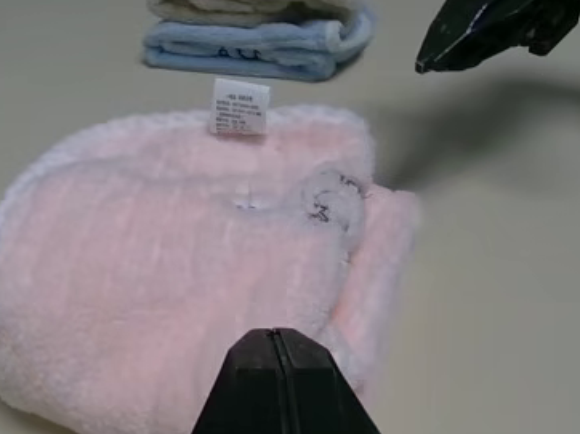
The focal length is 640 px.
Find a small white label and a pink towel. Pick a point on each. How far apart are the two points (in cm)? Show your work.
Small white label: at (239, 101), depth ≈ 27.2 cm
Pink towel: at (154, 237), depth ≈ 22.2 cm
Gap in the image plane ≈ 7.0 cm
Depth gap = 27.2 − 22.2 = 5.0 cm
Distance = √(gap in the image plane² + depth gap²) = √(7.0² + 5.0²) = 8.6 cm
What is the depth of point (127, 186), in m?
0.236
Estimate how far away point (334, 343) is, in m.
0.213
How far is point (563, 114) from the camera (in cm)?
38.8
